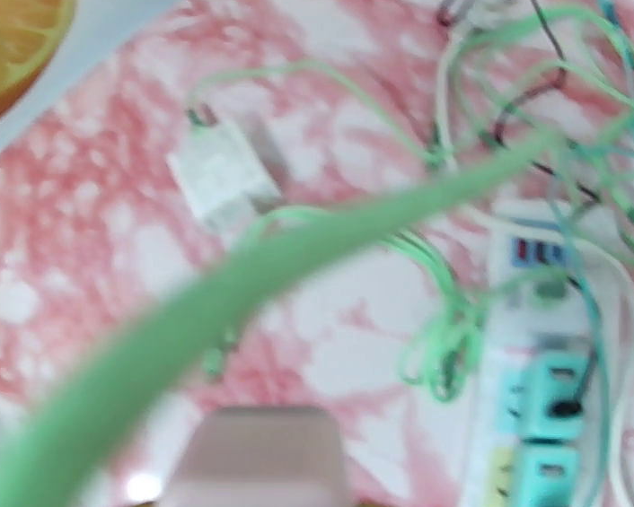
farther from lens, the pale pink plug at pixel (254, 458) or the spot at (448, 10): spot at (448, 10)
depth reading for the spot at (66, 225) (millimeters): 425
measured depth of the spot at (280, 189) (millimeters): 396
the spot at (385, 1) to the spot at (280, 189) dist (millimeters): 177
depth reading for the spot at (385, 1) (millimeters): 436
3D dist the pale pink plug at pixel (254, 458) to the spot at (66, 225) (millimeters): 396
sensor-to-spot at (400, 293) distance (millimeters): 357
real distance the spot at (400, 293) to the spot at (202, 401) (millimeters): 137
